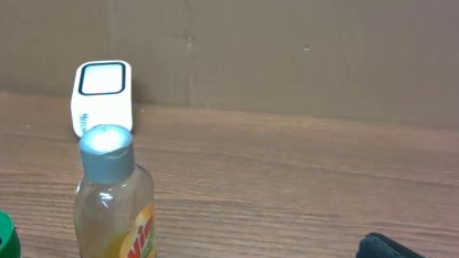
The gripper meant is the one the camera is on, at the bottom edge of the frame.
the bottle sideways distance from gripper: 0.04 m to the left
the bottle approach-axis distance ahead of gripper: 0.10 m
